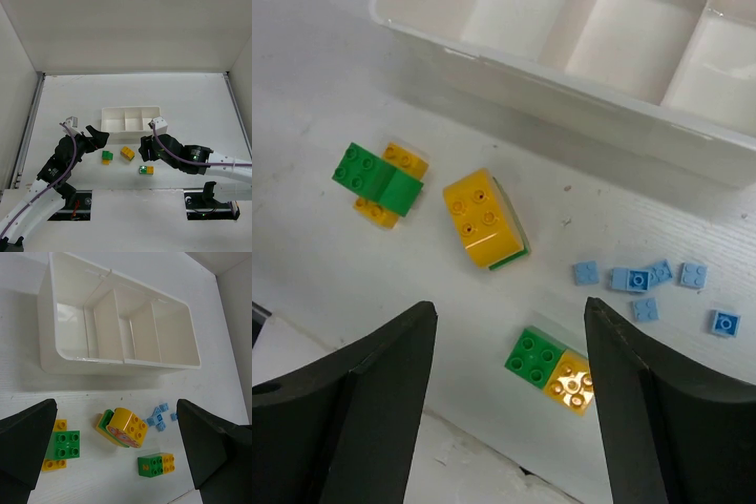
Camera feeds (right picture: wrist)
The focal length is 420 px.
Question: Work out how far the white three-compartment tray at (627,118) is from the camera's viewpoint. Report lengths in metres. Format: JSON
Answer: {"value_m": 0.241}

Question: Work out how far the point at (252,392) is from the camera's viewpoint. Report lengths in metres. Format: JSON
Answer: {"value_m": 0.077}

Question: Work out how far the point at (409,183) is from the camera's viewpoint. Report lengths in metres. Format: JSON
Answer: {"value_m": 0.324}

